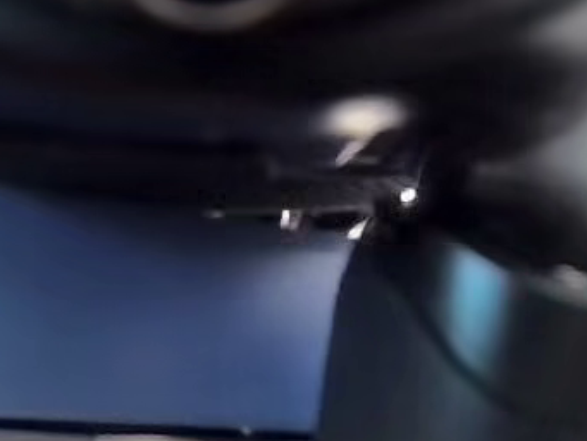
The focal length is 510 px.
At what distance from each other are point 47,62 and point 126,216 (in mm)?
26

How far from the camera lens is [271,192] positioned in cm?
6.9

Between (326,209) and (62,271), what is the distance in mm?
37

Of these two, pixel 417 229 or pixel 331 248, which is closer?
pixel 417 229

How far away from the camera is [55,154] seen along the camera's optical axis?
0.061 metres

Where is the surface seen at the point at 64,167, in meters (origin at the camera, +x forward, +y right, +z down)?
(0.064, -0.029, -0.007)

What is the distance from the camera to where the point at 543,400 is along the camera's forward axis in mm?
55

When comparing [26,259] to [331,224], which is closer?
[26,259]

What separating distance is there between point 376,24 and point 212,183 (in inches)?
1.07

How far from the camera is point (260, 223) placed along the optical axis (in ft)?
0.267

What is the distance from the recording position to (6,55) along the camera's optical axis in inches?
1.94

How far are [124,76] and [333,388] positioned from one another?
45 mm

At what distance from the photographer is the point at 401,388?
61 millimetres

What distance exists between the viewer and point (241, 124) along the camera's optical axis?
5.9 centimetres

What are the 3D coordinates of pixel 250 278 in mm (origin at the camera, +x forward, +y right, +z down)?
(77, -6, 9)

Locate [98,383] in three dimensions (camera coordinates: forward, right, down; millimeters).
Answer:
(63, -25, 21)

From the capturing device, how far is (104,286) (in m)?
0.067

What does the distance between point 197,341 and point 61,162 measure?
0.099 feet

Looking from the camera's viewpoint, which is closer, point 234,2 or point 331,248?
point 234,2

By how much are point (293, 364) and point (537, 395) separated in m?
0.032

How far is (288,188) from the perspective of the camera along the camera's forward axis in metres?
0.068
